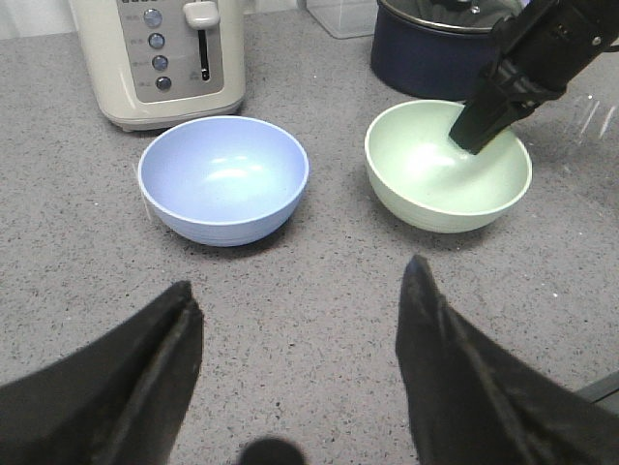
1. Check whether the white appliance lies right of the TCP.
no
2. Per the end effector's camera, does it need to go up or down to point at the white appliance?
up
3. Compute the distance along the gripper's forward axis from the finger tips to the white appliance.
35.7 cm
